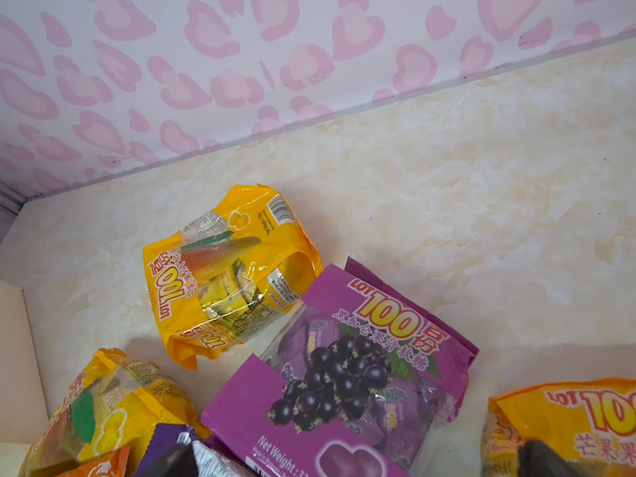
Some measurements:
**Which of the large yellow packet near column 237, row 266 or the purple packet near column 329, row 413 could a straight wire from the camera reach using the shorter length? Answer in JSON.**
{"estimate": "the purple packet"}

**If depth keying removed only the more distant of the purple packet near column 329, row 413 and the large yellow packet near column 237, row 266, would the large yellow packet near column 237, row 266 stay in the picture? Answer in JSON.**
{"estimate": "no"}

